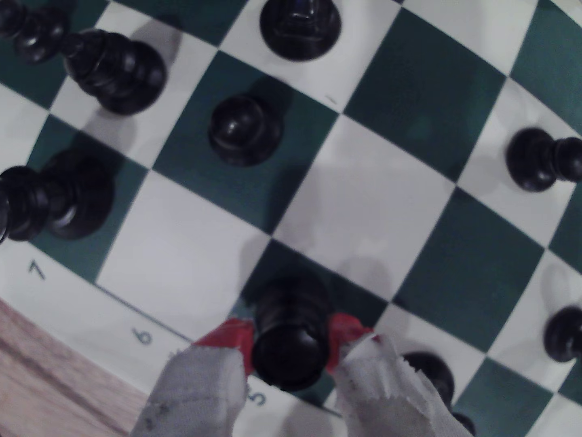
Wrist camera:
depth reading for the point at column 184, row 290 (millimetres): 133
depth reading for the point at column 16, row 183 (millimetres): 90
depth reading for the point at column 67, row 379 (millimetres): 135
depth reading for the point at column 326, row 395 (millimetres): 137
depth reading for the point at column 519, row 125 (millimetres): 130
depth reading for the point at column 372, row 93 (millimetres): 129
sensor-to-point at column 318, row 166 distance (millimetres): 130
